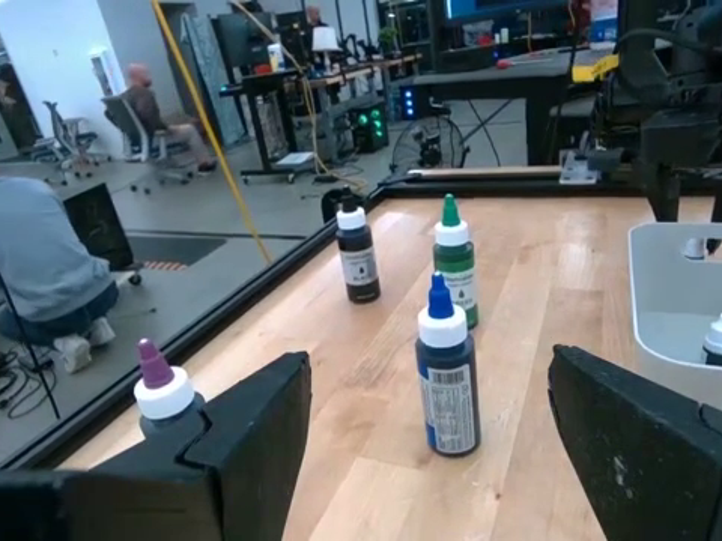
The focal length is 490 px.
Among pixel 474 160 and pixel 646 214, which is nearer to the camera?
pixel 646 214

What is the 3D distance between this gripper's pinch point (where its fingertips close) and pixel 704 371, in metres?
0.188

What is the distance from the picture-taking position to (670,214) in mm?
433

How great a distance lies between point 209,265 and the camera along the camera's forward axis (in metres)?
2.904

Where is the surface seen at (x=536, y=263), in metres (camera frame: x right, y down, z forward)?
(0.190, -0.007, 0.519)

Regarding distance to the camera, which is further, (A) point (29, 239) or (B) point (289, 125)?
(B) point (289, 125)

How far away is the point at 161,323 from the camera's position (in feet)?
7.586

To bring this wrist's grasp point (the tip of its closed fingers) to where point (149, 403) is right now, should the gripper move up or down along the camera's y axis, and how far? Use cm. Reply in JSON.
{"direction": "down", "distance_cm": 4.8}

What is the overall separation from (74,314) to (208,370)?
1764 millimetres

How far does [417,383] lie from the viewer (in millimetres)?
374

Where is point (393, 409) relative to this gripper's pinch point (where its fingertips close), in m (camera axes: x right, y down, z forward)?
(0.009, 0.081, 0.243)

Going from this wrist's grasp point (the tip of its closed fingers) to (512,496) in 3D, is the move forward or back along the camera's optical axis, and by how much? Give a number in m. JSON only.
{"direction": "forward", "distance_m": 0.160}

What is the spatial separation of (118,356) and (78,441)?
76.10 inches

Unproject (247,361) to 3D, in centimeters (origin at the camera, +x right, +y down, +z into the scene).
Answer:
(-10.1, 8.2, 44.0)

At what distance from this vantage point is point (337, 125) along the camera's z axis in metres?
4.297

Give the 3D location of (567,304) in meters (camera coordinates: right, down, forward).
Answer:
(0.190, 0.031, 0.437)

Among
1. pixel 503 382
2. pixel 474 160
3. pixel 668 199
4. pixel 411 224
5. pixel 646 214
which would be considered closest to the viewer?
pixel 503 382

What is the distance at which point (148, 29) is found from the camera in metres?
4.908

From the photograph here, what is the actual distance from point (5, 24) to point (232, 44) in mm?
2122

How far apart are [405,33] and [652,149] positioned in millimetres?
4230

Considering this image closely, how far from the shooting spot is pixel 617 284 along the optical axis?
17.82 inches

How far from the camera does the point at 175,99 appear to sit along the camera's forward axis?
518.6 centimetres

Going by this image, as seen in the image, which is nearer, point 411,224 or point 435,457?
point 435,457

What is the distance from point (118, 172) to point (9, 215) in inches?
133.24

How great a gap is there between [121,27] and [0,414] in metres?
4.125

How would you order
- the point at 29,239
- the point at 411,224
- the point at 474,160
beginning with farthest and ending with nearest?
the point at 474,160
the point at 29,239
the point at 411,224

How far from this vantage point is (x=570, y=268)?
1.636ft
